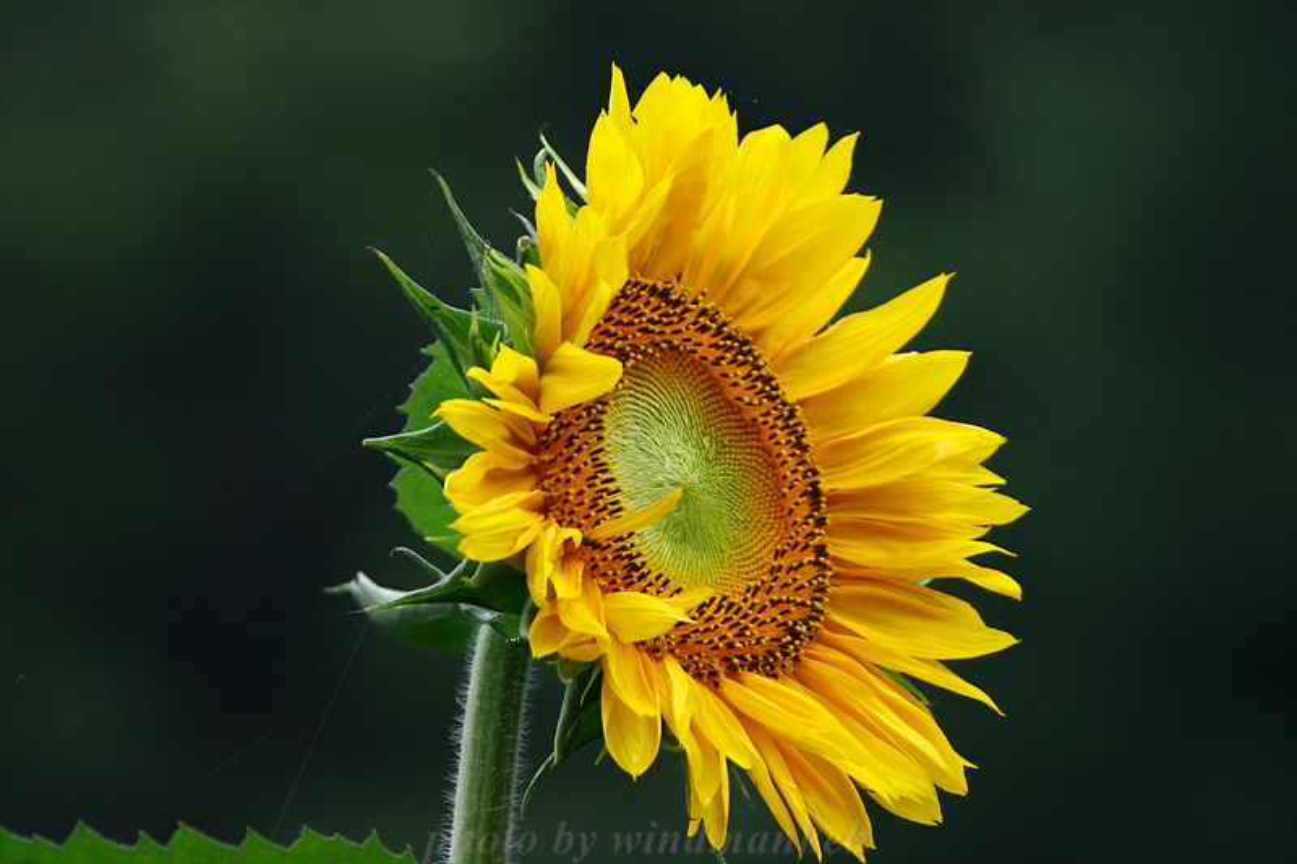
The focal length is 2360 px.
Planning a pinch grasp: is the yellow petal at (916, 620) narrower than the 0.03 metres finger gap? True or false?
True

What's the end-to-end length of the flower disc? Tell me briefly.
That's around 0.101 metres.

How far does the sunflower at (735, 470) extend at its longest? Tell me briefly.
I'd say 0.194 metres.

